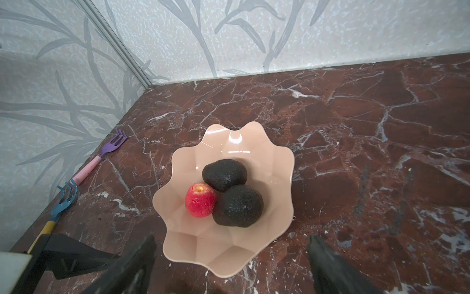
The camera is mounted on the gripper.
Q1. quick one: wrist camera frame, up or down for the fingers to point at the bowl at (208, 244)
A1. Shift down, then it points at the bowl at (208, 244).

Q2. How far is the red fruit at (201, 196) in front of your fingers, counting only the direction they point?
A2. Approx. 0.156 metres.

Q3. Right or left: which way to slide the gripper toward the red fruit at (201, 196)?
A3. Left, as far as I can tell.

Q4. Checking alignment with the bowl at (208, 244): does the arm go left or right?
A4. Going by the photo, left.

